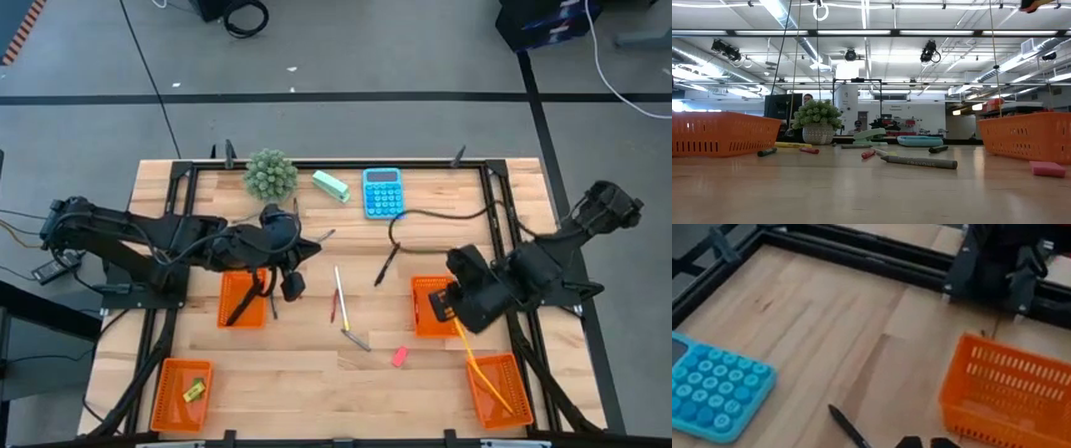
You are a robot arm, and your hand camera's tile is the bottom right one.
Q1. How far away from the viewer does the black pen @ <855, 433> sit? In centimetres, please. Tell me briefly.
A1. The black pen @ <855, 433> sits 45.9 centimetres from the camera.

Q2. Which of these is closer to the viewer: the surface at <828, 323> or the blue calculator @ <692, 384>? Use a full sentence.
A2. In the comparison between the surface at <828, 323> and the blue calculator @ <692, 384>, the closer to the camera is the blue calculator @ <692, 384>.

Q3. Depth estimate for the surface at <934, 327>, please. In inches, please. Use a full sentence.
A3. From where the picture was taken, the surface at <934, 327> is about 23.5 inches away.

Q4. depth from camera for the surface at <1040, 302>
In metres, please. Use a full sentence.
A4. In camera coordinates, the surface at <1040, 302> has a depth of 0.612 metres.

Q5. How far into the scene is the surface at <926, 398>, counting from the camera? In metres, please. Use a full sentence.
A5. The camera is separated from the surface at <926, 398> by 0.507 metres.

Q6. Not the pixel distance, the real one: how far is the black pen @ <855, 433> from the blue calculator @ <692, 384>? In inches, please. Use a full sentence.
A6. The distance of the black pen @ <855, 433> from the blue calculator @ <692, 384> is about 7.3 inches.

